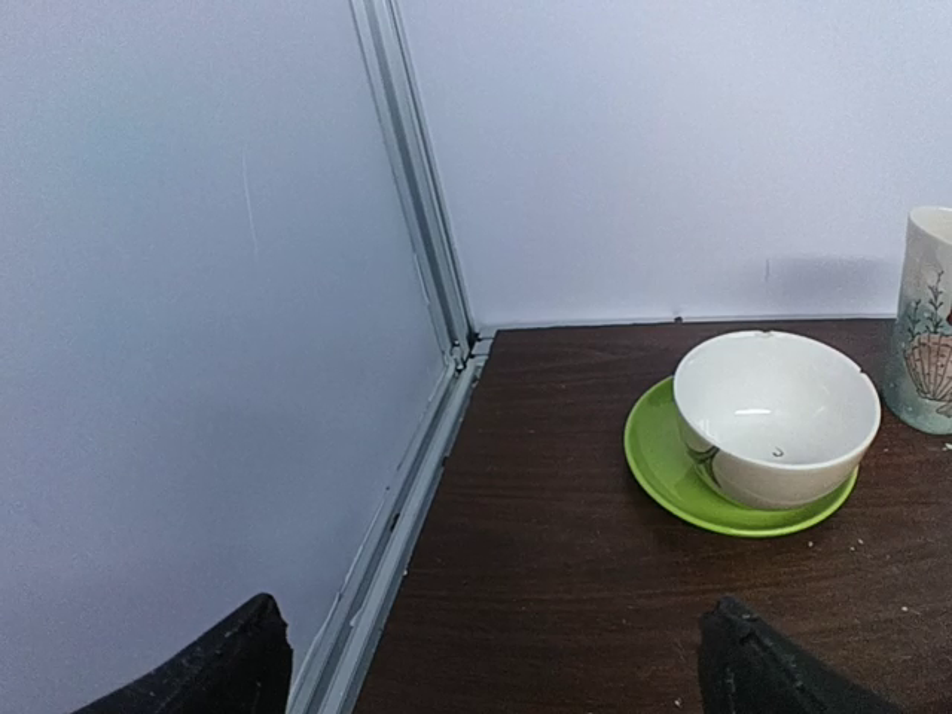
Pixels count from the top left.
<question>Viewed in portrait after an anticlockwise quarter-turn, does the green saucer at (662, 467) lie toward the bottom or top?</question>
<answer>Top.</answer>
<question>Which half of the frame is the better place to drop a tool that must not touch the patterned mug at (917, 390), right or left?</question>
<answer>Left.</answer>
